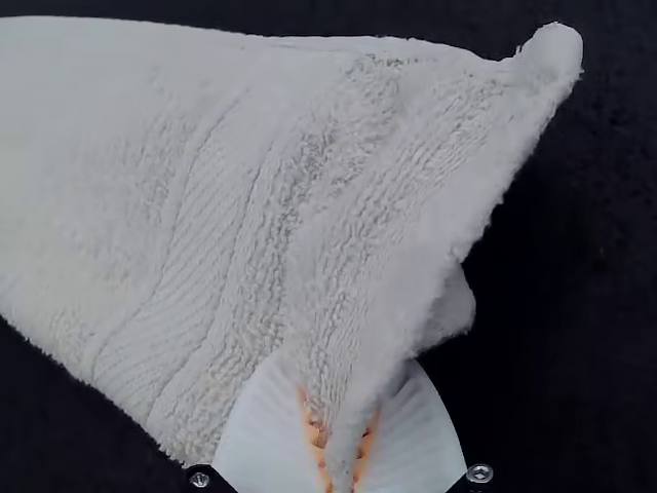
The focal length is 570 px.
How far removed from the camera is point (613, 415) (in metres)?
0.10

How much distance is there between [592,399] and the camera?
0.10m

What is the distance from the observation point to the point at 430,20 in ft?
0.48

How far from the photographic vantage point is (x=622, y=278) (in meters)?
0.11

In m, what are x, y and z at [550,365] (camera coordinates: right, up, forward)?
(0.045, -0.022, 0.108)

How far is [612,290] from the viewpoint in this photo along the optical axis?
0.11 metres

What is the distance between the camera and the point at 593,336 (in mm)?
107

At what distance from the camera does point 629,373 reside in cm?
10.1

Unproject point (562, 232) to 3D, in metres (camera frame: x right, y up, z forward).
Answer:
(0.050, 0.006, 0.116)

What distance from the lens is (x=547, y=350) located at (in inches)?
4.32

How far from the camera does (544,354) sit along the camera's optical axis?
110 millimetres

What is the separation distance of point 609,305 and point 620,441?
0.03 metres

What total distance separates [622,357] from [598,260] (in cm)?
2.2

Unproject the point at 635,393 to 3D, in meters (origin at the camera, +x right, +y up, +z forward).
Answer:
(0.063, -0.028, 0.099)

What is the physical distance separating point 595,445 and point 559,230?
48mm
